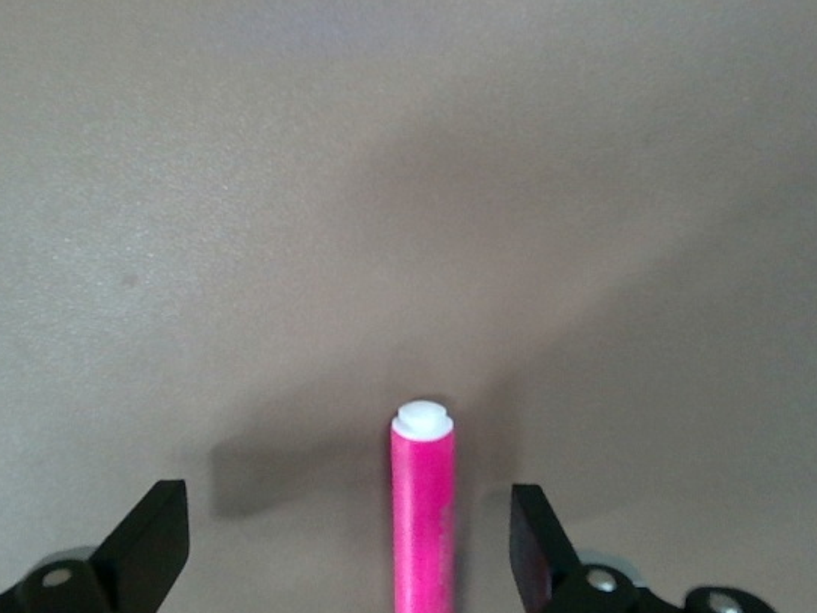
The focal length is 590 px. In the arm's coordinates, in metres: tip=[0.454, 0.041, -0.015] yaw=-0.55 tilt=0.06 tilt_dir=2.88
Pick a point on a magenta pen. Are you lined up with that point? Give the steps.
Magenta pen: pixel (421, 527)
Spot straight below the gripper: (355, 500)
Error right in the image ≈ 0.018 m
Error up in the image ≈ 0.001 m
Image right, in the arm's axes = (cos(yaw), sin(yaw)) = (cos(-0.55), sin(-0.55)) = (0.853, -0.523)
Image up, in the arm's axes = (-sin(yaw), cos(yaw)) = (0.523, 0.853)
Move = error right × image right + error up × image up = 0.018 × (0.853, -0.523) + 0.001 × (0.523, 0.853) = (0.016, -0.009) m
Goal = tip + move = (0.454, 0.041) + (0.016, -0.009) = (0.470, 0.032) m
Distance to move = √(0.016² + (-0.009)²) = 0.018 m
Lined up (within 0.02 m)? 0.018 < 0.02, so yes
